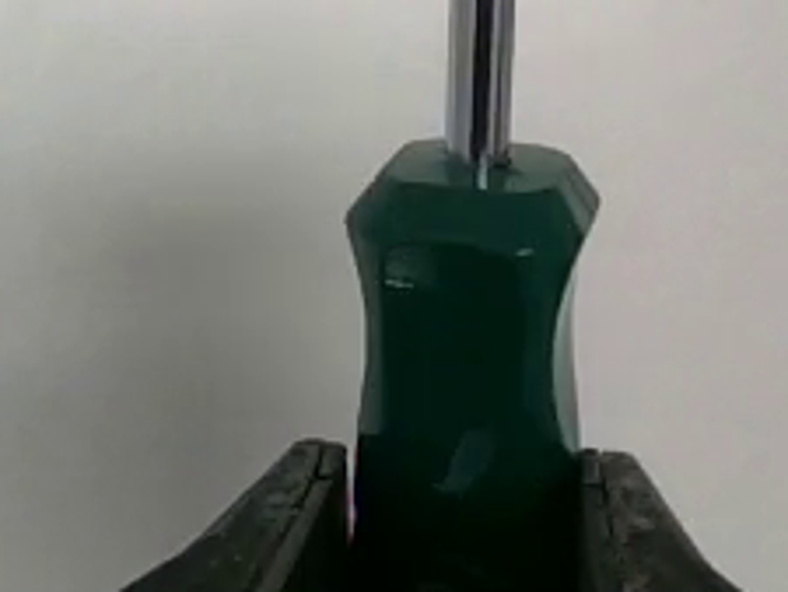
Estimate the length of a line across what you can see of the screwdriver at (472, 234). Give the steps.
Actual size: about 2.1 cm
Endpoints: (350, 231), (582, 237)
Size in pixels = sqrt((582 - 350)^2 + (237 - 231)^2) = 232 px
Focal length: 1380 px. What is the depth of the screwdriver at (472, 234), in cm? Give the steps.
Distance from the camera = focal length * actual size / size in pixels = 1380 * 2.1 / 232 = 12.5 cm
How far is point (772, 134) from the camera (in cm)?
28.1
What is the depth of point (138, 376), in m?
0.262
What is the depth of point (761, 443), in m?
0.296
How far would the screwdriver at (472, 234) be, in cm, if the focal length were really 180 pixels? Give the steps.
Distance from the camera = focal length * actual size / size in pixels = 180 * 2.1 / 232 = 1.6 cm
